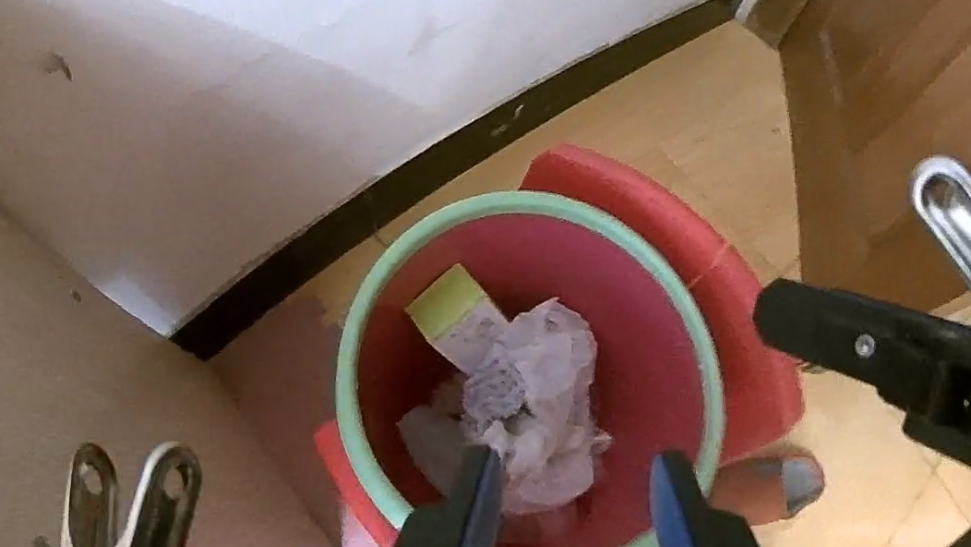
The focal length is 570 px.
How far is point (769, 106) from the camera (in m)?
1.061
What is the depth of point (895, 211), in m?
0.688
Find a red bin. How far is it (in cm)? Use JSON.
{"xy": [651, 334], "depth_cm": 41.0}
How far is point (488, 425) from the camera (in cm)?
40.3
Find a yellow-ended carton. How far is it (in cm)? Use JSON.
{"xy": [457, 316], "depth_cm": 36.8}
